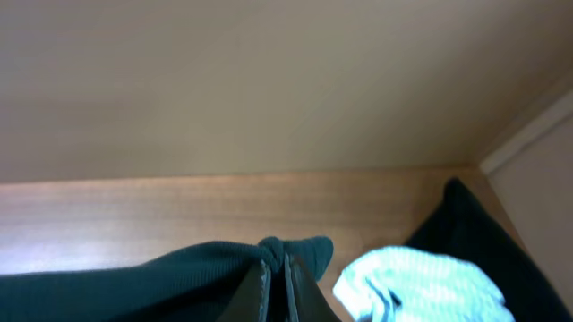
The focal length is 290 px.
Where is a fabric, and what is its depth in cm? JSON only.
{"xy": [460, 233], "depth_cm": 52.0}
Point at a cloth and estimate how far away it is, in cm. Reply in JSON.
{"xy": [442, 290], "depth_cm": 41.7}
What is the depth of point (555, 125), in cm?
49.4
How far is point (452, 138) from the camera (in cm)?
56.9
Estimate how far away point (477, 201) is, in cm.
54.4
